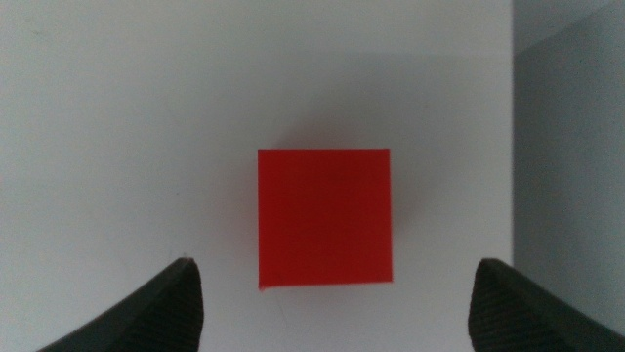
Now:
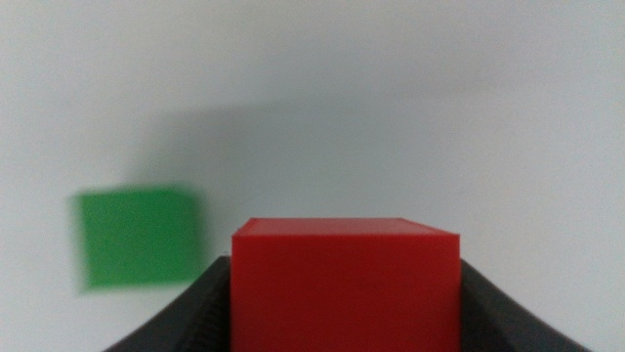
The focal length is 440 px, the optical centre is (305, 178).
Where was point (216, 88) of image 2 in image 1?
out of view
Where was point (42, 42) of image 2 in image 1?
out of view
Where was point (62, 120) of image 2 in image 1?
out of view
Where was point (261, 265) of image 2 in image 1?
moved
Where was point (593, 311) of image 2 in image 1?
out of view
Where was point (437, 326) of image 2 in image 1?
on the gripper
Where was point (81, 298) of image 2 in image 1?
out of view
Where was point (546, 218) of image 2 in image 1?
out of view
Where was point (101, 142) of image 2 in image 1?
out of view
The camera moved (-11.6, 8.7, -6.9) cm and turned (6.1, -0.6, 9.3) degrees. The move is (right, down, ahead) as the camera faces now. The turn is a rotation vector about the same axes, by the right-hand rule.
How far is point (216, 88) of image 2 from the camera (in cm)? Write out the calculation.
Same point in image 1: out of view, so can't triangulate
Depth ≈ 26.1 cm
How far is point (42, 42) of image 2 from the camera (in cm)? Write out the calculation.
Same point in image 1: out of view, so can't triangulate
Depth ≈ 26.0 cm
